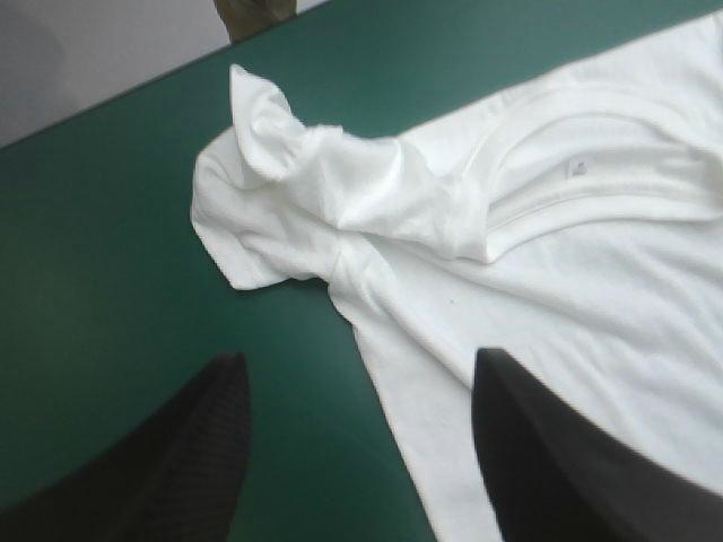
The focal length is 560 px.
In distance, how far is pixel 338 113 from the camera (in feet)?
1.29

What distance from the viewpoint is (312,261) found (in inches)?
13.96

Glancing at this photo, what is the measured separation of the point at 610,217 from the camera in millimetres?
359

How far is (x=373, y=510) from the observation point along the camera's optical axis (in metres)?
0.32

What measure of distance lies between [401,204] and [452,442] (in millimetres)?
145

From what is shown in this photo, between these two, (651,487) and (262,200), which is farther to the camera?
(262,200)

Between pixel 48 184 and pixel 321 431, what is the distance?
252 millimetres

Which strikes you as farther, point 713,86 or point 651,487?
point 713,86

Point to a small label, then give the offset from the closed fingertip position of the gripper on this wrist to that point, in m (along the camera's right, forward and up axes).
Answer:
[575,171], offset (0.142, 0.249, 0.079)

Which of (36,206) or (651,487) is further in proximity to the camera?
(36,206)

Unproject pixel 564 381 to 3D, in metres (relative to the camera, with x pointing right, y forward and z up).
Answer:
(0.122, 0.333, -0.082)

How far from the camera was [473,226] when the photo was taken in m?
0.36

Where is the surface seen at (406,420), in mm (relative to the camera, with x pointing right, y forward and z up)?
(29, 329, -105)

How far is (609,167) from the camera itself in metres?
0.37

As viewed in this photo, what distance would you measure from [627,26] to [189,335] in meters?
0.37

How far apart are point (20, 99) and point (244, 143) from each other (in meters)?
1.26

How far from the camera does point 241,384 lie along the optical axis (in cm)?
11.0

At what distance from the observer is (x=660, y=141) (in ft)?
1.22
